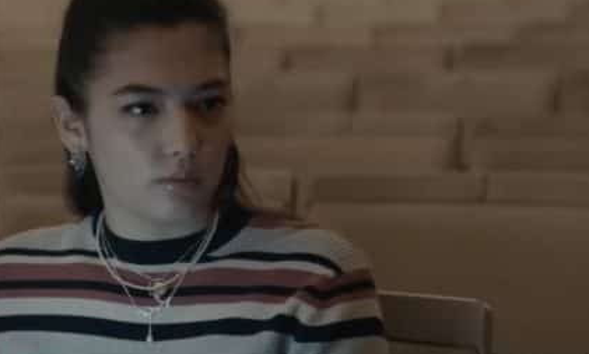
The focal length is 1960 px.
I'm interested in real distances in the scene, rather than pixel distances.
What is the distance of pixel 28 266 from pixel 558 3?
26.9 ft

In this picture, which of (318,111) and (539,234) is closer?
(539,234)

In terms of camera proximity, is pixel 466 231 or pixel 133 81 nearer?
pixel 133 81

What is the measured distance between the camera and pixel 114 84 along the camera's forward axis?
183 centimetres

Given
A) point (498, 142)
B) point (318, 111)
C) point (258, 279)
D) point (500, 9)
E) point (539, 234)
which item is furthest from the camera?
point (500, 9)

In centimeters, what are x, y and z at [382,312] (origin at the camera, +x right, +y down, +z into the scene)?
(9, 14, 202)

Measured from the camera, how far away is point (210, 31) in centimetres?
185

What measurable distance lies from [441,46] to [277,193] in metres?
3.63

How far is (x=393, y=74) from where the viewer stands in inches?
220

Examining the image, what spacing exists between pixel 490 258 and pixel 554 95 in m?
2.20

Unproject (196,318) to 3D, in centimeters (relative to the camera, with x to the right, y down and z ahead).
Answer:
(-9, 13, 181)

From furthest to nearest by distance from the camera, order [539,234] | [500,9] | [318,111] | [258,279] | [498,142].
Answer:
[500,9], [318,111], [498,142], [539,234], [258,279]

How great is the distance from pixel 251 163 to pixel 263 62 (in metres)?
2.50

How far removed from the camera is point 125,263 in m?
1.88

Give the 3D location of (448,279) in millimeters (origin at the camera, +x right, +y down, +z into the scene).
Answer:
(238, 158, 3030)

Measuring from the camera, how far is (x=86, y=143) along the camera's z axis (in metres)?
1.93

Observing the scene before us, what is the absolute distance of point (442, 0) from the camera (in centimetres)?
1067

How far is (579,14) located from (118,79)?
689cm

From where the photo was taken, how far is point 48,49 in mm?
6507

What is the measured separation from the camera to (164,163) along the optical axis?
182cm

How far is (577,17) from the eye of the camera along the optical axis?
8.30 metres

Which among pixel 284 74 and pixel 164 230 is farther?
pixel 284 74

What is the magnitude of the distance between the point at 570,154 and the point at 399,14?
6157 millimetres
